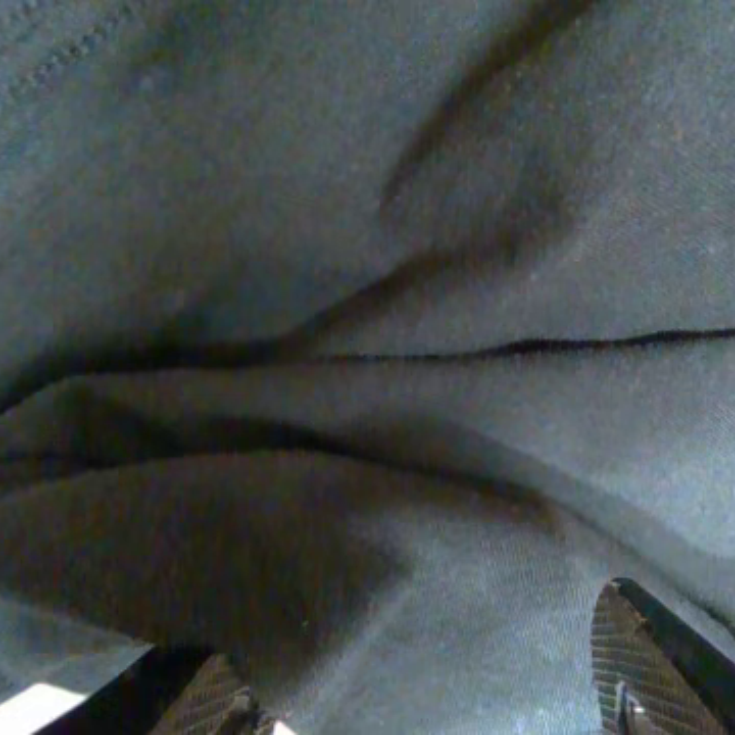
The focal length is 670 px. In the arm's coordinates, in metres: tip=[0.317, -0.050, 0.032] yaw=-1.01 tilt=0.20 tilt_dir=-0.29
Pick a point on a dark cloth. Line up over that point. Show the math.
Dark cloth: pixel (401, 315)
Where the gripper would land: (432, 562)
Error right in the image ~ -0.003 m
Error up in the image ~ 0.036 m
Image right, in the arm's axes = (cos(yaw), sin(yaw)) = (cos(-1.01), sin(-1.01)) = (0.532, -0.847)
Image up, in the arm's axes = (-sin(yaw), cos(yaw)) = (0.847, 0.532)
Move = error right * image right + error up * image up = -0.003 * (0.532, -0.847) + 0.036 * (0.847, 0.532) = (0.029, 0.022) m
Target = tip + move = (0.317, -0.050) + (0.029, 0.022) = (0.346, -0.028) m
Length of the move = sqrt(0.029**2 + 0.022**2) = 0.036 m
Lined up before moving (within 0.02 m)? 0.036 >= 0.02, so no
